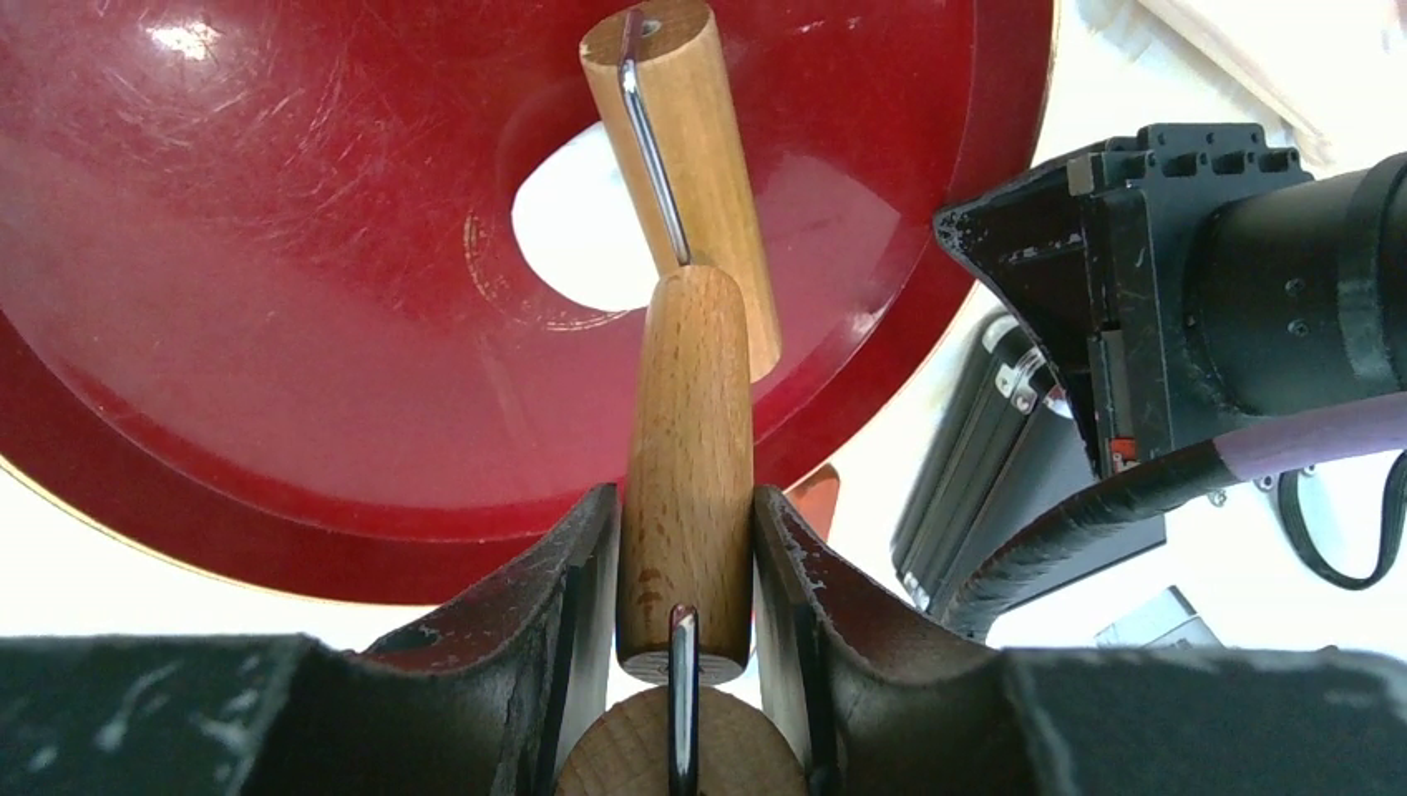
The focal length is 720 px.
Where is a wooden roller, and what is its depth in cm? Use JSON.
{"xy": [686, 543], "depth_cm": 12.6}
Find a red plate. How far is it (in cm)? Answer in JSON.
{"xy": [314, 398], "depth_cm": 22.1}
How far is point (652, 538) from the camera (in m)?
0.127
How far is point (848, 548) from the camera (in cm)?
44.1
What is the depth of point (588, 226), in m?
0.214
